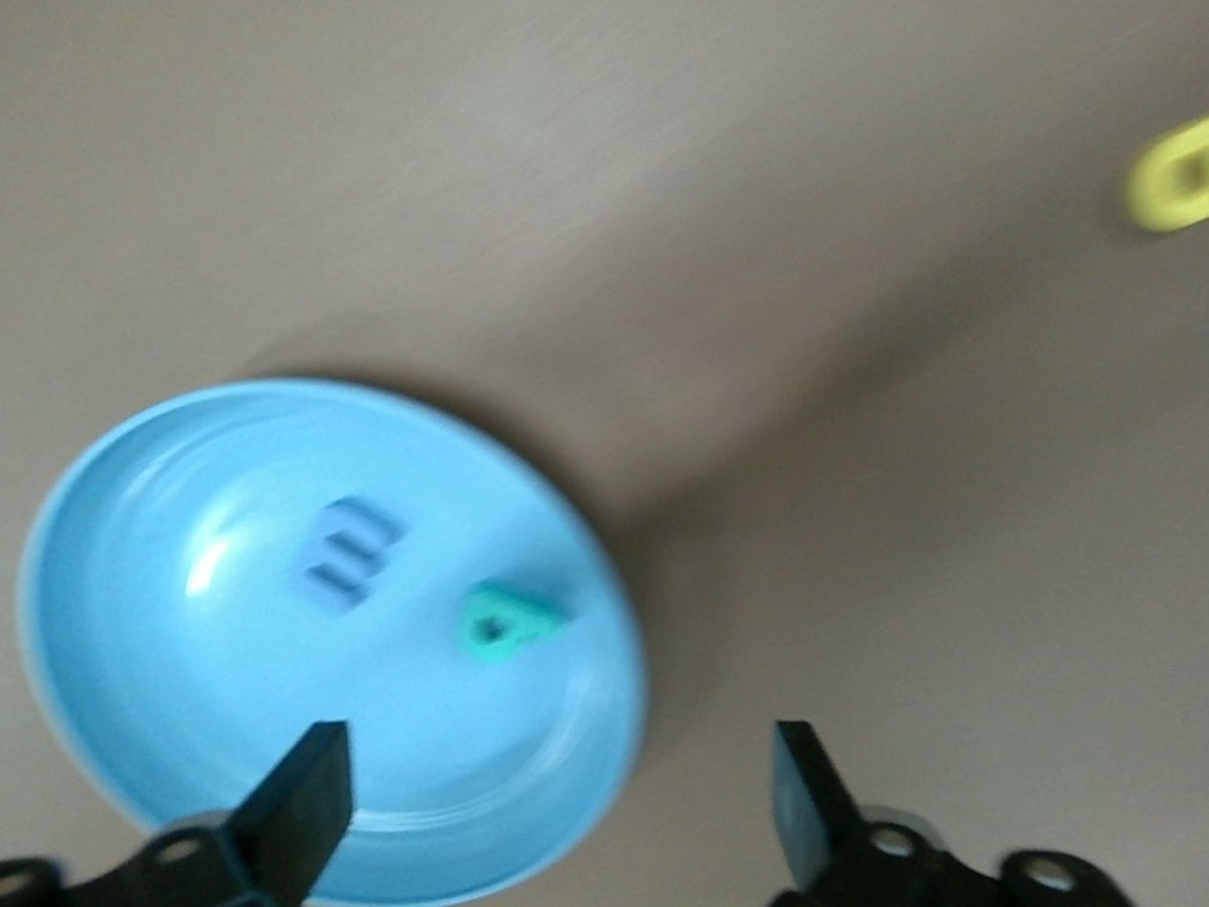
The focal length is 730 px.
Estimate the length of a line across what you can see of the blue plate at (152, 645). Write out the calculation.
Physical size ≈ 19.6 cm
Opposite edges: (43, 512), (630, 767)
Size in pixels = sqrt((630 - 43)^2 + (767 - 512)^2) = 640 px
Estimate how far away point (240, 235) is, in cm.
21.5
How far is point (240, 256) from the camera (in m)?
0.217
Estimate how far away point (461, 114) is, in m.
0.201
